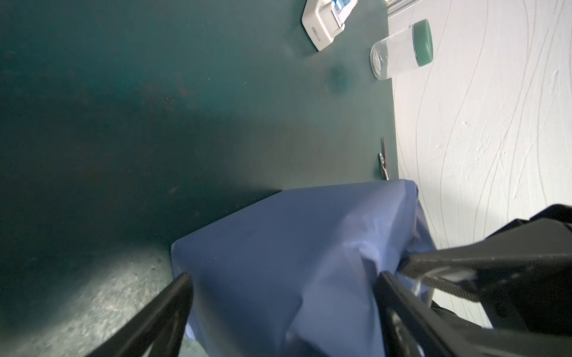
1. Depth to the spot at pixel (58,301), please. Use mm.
106 mm
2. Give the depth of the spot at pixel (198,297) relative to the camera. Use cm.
10.0 cm
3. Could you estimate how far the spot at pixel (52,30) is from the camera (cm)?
11.1 cm
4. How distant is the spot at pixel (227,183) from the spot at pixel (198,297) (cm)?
9.6 cm
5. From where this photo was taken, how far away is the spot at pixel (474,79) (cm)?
51.7 cm
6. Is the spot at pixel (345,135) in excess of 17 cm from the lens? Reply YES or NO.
YES
